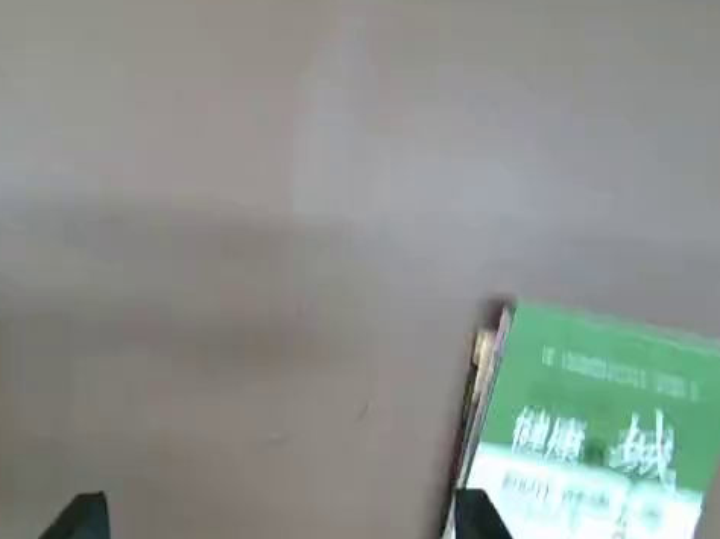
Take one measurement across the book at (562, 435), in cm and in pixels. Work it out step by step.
Actual span ~ 17.8 cm
Edge pixels: (476, 405), (708, 486)
Span in pixels = sqrt((708 - 476)**2 + (486 - 405)**2) = 246 px
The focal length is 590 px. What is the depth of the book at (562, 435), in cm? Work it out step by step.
Distance from the camera = focal length * actual span / span in pixels = 590 * 17.8 / 246 = 42.7 cm
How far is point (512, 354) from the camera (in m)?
0.432
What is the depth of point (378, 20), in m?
0.449
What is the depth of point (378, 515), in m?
0.490
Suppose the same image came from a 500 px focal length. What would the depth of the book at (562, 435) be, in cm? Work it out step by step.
Distance from the camera = focal length * actual span / span in pixels = 500 * 17.8 / 246 = 36.2 cm
